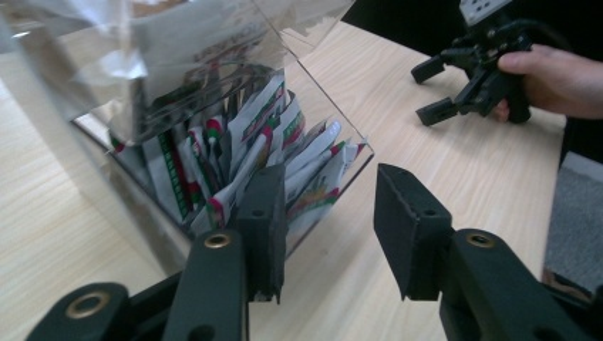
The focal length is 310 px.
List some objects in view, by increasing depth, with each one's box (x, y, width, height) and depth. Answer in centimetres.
white paper packet: [206, 125, 67, 104]; 13.4 cm
white paper packet: [142, 131, 49, 92]; 16.1 cm
white paper packet: [287, 144, 77, 102]; 16.1 cm
white paper packet: [267, 91, 39, 75]; 18.6 cm

